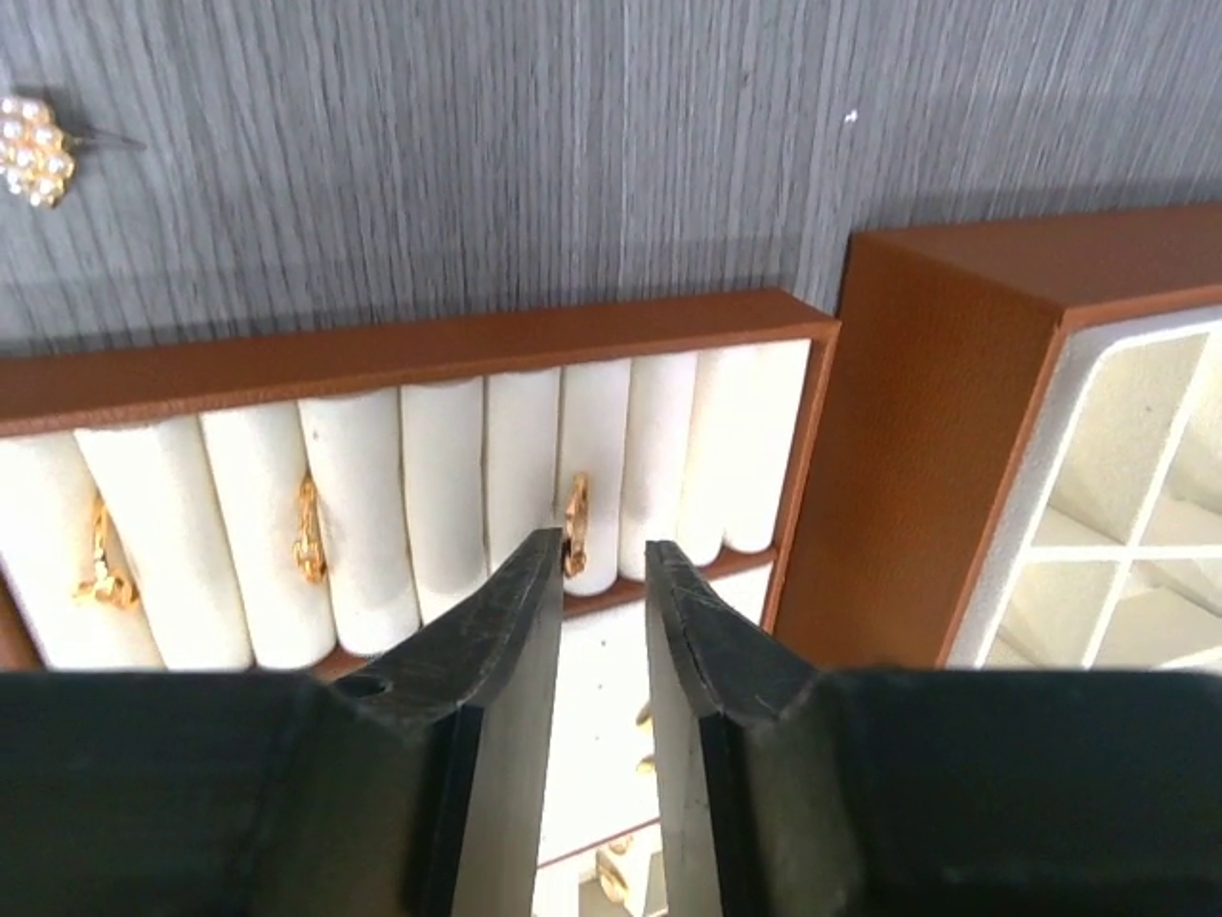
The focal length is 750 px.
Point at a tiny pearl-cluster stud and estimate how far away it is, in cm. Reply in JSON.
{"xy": [35, 161], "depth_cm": 9.8}
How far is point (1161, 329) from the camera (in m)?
0.135
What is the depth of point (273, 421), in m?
0.118
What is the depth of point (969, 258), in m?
0.155
